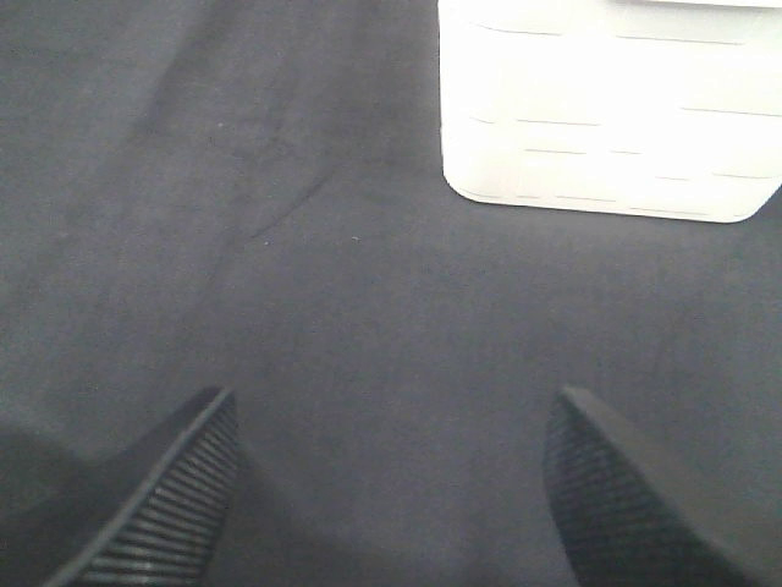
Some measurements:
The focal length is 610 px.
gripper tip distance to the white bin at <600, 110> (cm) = 26.5
